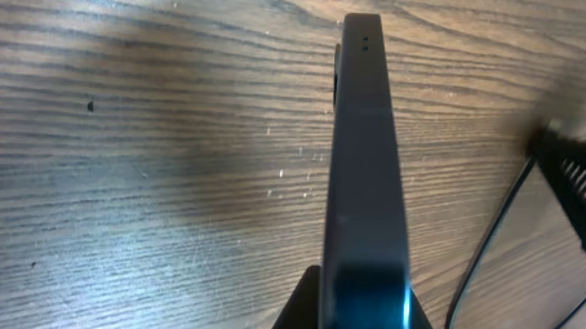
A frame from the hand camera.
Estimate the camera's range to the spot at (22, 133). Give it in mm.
Roughly 149 mm.
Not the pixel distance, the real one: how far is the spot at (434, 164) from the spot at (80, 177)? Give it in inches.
Roughly 7.3 in.
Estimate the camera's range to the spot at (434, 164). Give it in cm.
Roughly 25.1 cm.
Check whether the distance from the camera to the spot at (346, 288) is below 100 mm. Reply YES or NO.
YES.
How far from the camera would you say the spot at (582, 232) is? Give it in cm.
Roughly 24.4 cm.
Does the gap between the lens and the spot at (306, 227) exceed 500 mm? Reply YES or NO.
NO.
